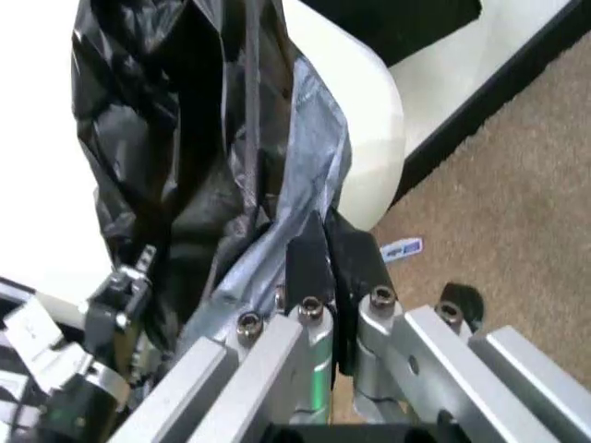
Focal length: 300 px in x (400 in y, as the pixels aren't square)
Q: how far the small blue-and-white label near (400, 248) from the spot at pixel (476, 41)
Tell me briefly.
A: Estimated: 269 mm.
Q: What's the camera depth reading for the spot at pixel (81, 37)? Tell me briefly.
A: Looks like 230 mm.
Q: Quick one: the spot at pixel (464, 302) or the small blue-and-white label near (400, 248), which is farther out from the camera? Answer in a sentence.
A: The small blue-and-white label near (400, 248) is the farther one.
